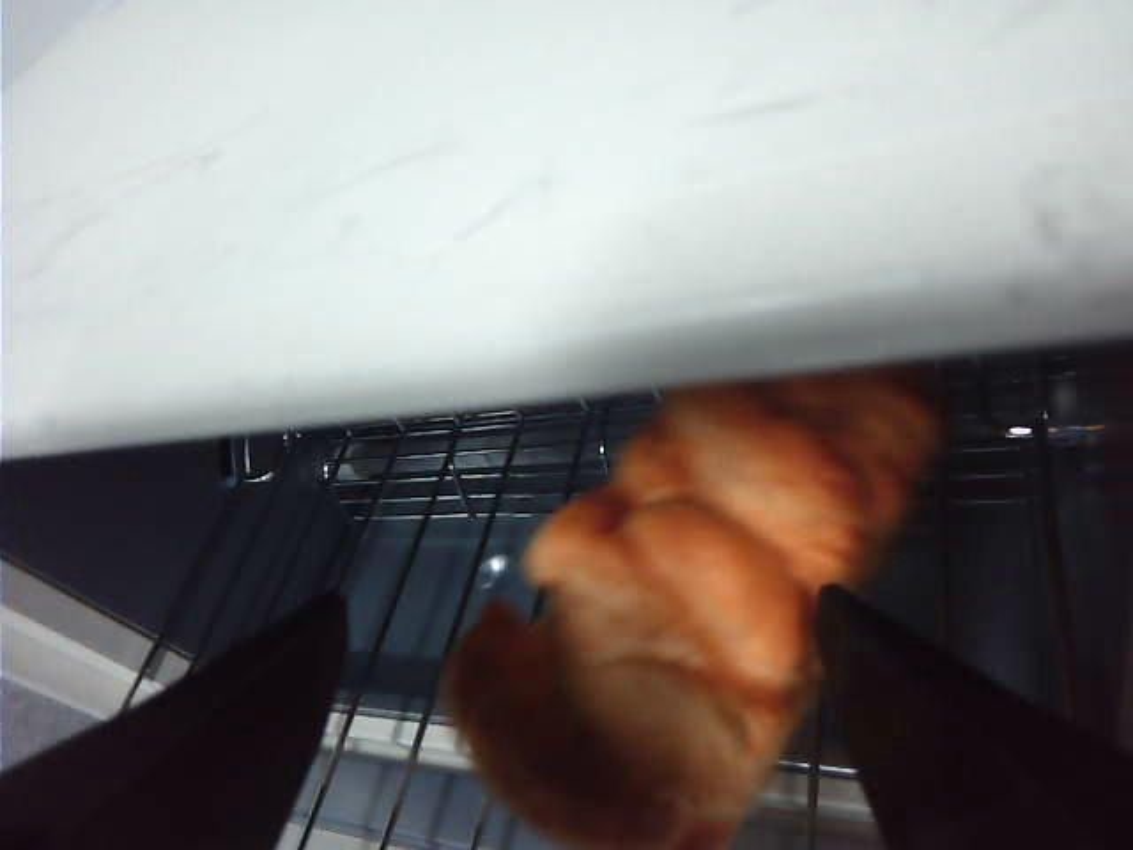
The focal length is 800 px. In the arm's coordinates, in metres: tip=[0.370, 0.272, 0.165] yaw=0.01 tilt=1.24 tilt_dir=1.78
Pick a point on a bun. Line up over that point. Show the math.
Bun: at (709, 601)
Going straight down, the gripper lands at: (624, 652)
Offset right in the picture ≈ 0.016 m
Offset up in the picture ≈ 0.005 m
Picture right, in the arm's axes = (cos(yaw), sin(yaw)) = (cos(0.01), sin(0.01)) = (1.000, 0.010)
Picture up, in the arm's axes = (-sin(yaw), cos(yaw)) = (-0.010, 1.000)
Move = offset right × picture right + offset up × picture up = 0.016 × (1.000, 0.010) + 0.005 × (-0.010, 1.000) = (0.016, 0.005) m
New position = tip + move = (0.370, 0.272) + (0.016, 0.005) = (0.386, 0.277) m
Distance to move = √(0.016² + 0.005²) = 0.017 m
Lined up before the move (within 0.02 m)? 0.017 < 0.02, so yes
